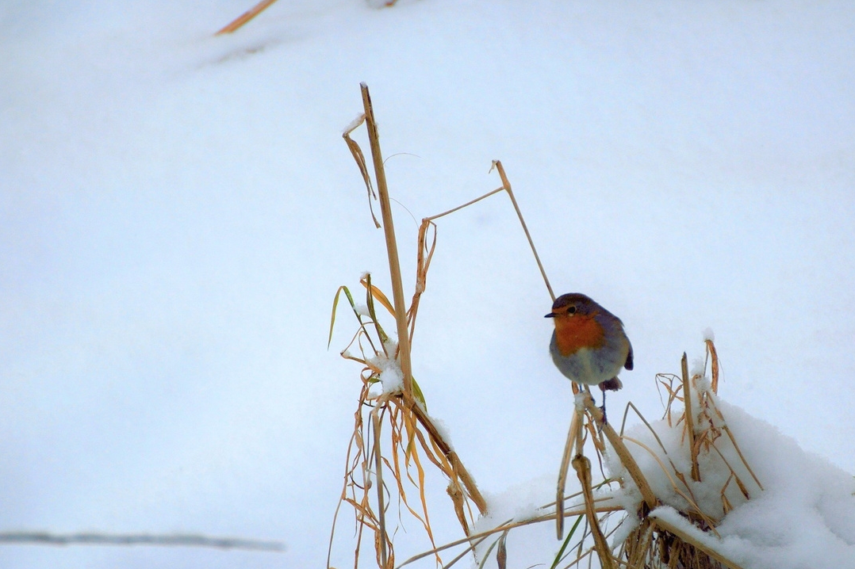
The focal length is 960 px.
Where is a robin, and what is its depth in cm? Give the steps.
Pixel: (589, 343)
Edge pixels: (563, 295), (614, 389)
Size in pixels = sqrt((614 - 563)^2 + (389 - 295)^2) = 107 px
Real size ≈ 13.4 cm
Depth = focal length * real size / size in pixels = 960 * 13.4 / 107 = 120.2 cm
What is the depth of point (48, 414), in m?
1.632
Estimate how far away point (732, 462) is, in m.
1.116
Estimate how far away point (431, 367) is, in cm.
167.3
